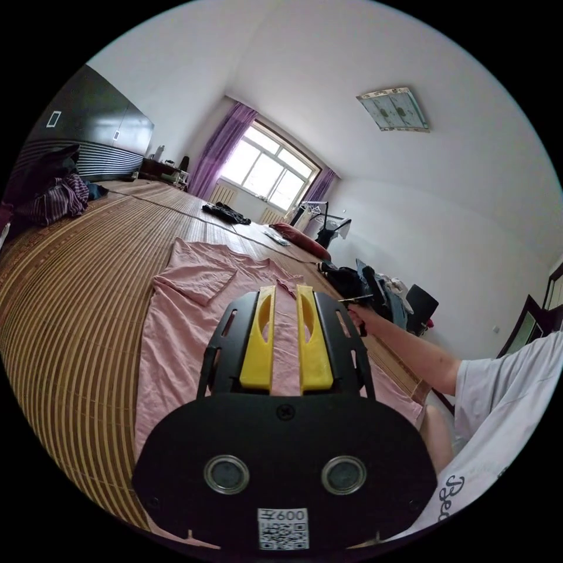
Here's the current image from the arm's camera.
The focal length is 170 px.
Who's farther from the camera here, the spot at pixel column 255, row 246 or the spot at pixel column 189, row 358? the spot at pixel column 255, row 246
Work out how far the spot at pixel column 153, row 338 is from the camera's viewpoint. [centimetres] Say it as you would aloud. forty-one centimetres
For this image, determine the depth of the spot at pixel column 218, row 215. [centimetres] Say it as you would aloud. two hundred twenty-seven centimetres
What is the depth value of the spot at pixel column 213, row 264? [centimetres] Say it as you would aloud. one hundred one centimetres
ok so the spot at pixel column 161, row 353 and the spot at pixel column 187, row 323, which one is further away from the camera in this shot the spot at pixel column 187, row 323
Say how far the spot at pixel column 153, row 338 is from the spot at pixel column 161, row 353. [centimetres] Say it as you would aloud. six centimetres
